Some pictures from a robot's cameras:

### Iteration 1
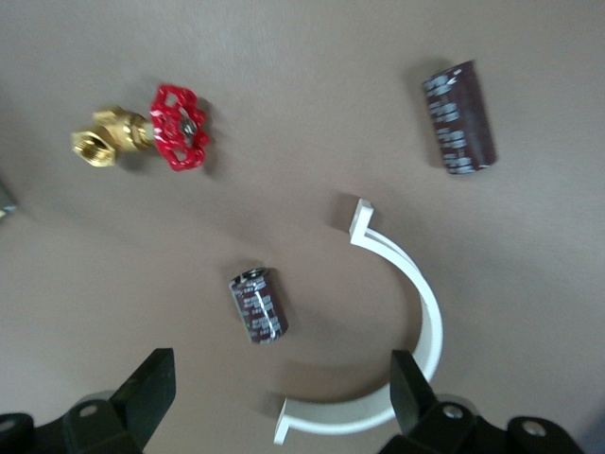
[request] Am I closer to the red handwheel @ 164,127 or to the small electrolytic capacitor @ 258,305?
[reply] That would be the small electrolytic capacitor.

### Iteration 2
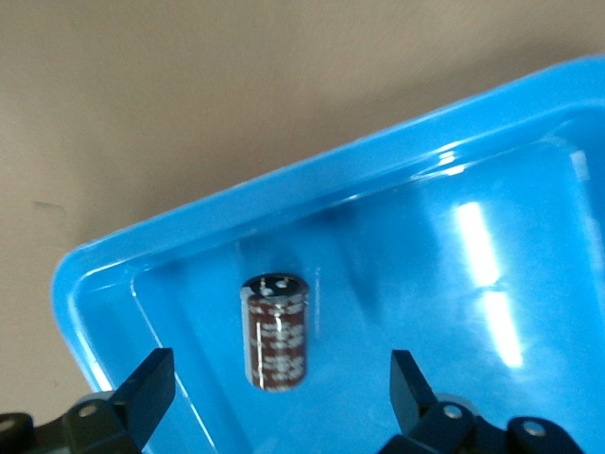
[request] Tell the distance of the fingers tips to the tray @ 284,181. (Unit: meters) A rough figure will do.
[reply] Close to 0.09 m.
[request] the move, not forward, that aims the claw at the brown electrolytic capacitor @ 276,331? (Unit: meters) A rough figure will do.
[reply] You'd go 0.00 m left and 0.02 m up.

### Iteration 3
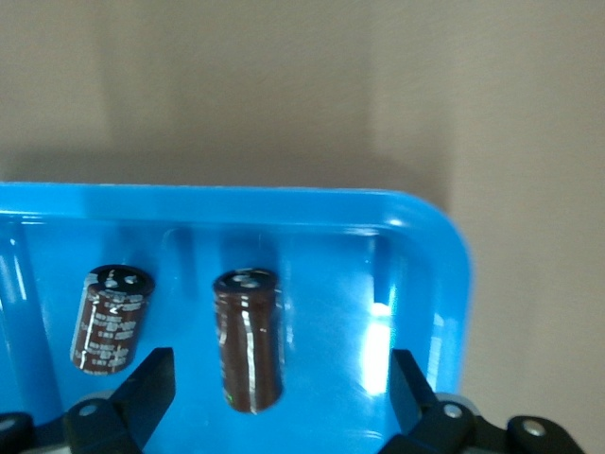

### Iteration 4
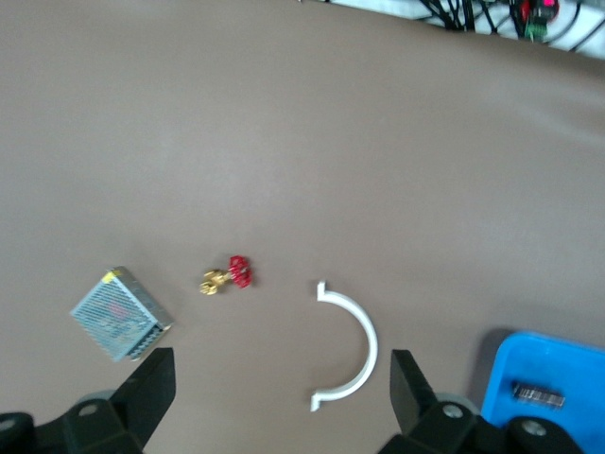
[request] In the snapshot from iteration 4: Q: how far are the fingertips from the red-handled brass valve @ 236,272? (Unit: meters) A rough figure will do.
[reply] Approximately 0.39 m.
